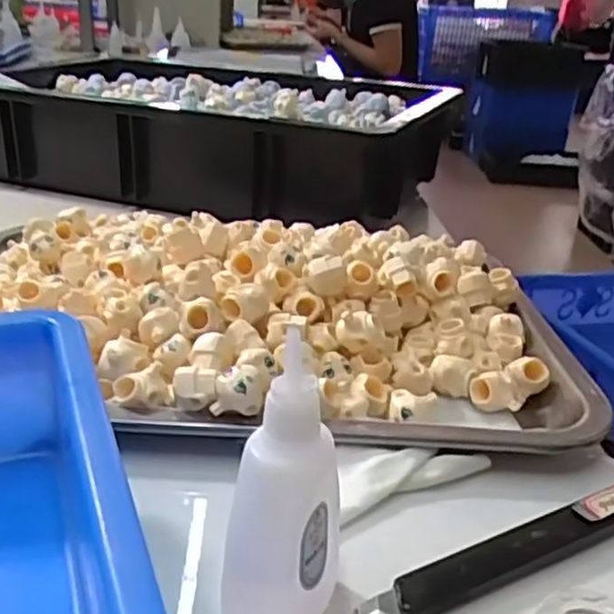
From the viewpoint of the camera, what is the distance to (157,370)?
1.018ft

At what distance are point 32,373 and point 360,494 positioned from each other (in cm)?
13.8

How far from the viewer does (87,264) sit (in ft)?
1.356

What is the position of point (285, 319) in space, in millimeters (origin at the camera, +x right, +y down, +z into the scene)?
(-11, 6, 342)

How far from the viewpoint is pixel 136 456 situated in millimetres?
298

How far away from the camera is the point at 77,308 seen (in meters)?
0.359

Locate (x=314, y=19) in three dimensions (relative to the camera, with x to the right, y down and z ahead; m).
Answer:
(0.022, -0.902, 2.276)

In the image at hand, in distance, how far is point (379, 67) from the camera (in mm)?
2433

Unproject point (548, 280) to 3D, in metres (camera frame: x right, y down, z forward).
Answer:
(0.268, -0.029, 0.820)

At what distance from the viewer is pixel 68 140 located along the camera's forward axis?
624mm

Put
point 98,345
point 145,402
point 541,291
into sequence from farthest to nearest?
1. point 541,291
2. point 98,345
3. point 145,402

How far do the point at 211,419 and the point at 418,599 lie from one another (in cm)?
11.2

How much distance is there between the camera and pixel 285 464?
200mm

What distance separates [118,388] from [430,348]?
0.523 ft

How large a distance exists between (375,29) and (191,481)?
2076mm

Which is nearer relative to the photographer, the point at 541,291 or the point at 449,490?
the point at 449,490

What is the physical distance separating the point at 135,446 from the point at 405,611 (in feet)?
0.437

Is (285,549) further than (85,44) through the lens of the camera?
No

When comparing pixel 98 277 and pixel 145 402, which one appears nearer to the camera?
pixel 145 402

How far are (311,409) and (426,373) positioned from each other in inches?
6.28

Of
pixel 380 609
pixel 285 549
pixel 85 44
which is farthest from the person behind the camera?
pixel 85 44

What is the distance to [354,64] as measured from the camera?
237.1cm

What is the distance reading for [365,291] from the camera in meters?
0.374
